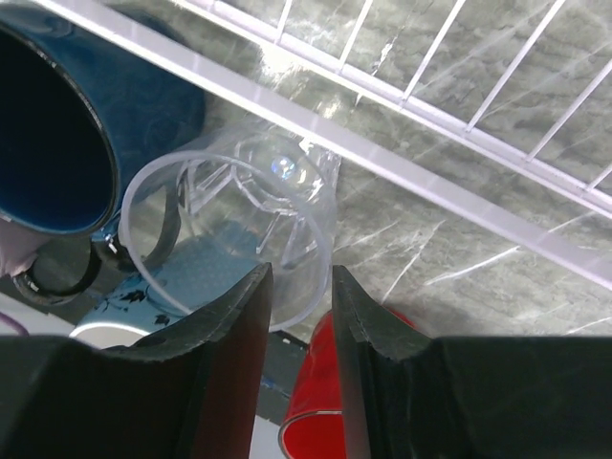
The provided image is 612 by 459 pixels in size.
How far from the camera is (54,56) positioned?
0.394ft

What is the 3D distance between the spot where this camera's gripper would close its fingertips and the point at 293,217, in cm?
6.2

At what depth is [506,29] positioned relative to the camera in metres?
0.16

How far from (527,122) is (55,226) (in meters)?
0.22

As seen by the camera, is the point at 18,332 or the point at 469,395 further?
the point at 18,332

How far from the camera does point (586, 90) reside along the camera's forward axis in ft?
0.55

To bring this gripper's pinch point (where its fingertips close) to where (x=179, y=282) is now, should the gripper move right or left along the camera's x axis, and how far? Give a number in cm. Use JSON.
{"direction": "left", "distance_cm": 5.8}

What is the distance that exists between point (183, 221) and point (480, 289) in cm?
18.1

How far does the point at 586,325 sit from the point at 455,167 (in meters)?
0.14

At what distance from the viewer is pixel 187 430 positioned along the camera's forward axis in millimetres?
63

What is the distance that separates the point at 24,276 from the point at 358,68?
20.8 centimetres

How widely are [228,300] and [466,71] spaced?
0.15m

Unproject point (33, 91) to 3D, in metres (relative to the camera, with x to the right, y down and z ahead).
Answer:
(-0.137, -0.067, 0.183)

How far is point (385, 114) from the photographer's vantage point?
0.19 m

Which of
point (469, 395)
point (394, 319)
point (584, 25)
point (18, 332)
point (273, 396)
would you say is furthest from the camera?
point (18, 332)

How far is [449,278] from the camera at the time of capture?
0.773 feet

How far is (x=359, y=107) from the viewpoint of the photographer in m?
0.19

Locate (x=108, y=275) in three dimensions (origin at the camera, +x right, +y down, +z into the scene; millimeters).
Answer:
(-164, 39, 299)

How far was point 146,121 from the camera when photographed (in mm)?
153

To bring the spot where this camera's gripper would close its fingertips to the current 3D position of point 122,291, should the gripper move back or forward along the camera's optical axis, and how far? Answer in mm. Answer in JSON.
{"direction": "forward", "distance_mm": 27}

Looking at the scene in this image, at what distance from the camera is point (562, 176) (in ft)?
0.62

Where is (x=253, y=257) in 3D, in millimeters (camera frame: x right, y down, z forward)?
(-32, 16, 201)

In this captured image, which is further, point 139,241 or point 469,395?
point 139,241

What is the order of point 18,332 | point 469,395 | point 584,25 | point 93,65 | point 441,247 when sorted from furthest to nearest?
point 18,332
point 441,247
point 584,25
point 93,65
point 469,395

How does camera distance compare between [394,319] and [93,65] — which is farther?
[93,65]

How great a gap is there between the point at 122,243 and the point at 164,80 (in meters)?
0.08

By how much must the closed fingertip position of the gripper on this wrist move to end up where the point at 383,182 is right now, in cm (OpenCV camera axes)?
(4.5, -4.4, 6.1)
